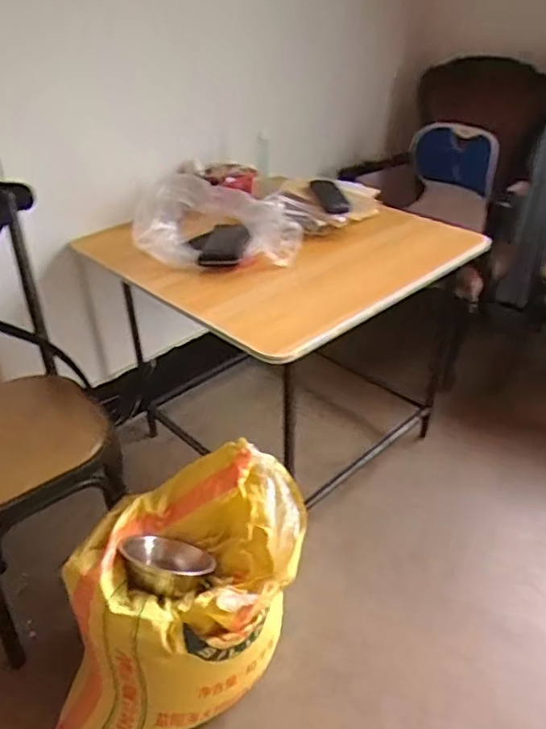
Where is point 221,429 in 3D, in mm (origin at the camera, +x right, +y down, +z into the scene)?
(-170, 213, 1868)

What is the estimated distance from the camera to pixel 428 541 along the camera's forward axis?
144.9cm

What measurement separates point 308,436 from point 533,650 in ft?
2.474

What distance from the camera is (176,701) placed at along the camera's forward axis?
1.019 m

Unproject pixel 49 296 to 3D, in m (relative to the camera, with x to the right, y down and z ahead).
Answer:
(-0.641, -0.196, 1.643)

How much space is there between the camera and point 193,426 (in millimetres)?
1850

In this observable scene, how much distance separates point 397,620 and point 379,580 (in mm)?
103

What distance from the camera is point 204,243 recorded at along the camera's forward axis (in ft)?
4.818

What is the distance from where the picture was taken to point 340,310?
1510 mm

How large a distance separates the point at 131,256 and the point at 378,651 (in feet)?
3.468

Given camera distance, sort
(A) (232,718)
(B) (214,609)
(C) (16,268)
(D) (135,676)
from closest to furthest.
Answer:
(B) (214,609), (D) (135,676), (A) (232,718), (C) (16,268)

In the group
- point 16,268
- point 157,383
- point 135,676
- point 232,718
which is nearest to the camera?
point 135,676

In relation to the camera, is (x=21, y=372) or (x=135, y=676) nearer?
(x=135, y=676)

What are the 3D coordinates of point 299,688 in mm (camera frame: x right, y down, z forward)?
(55, 659, 1154)

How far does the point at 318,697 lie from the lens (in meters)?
1.145

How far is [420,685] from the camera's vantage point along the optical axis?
117.2 cm

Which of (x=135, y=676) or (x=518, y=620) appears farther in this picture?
(x=518, y=620)

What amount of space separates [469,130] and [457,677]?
143.7 centimetres

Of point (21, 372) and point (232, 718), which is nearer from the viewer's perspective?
point (232, 718)

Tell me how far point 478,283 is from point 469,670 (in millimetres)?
1054

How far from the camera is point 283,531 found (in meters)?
1.070

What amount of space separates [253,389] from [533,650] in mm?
1013

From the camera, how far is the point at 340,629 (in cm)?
125.8
